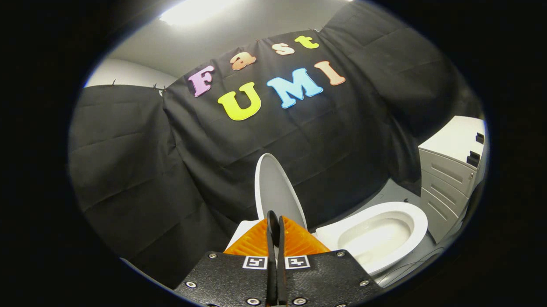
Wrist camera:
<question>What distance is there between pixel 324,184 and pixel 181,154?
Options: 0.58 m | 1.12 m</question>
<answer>1.12 m</answer>
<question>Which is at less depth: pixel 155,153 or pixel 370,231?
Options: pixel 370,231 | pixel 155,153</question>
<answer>pixel 370,231</answer>
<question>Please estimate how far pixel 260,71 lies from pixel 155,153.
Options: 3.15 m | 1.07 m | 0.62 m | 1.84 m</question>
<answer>1.07 m</answer>
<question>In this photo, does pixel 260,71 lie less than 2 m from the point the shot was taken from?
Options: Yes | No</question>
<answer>Yes</answer>
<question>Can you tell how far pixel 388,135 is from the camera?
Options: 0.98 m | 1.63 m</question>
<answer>0.98 m</answer>
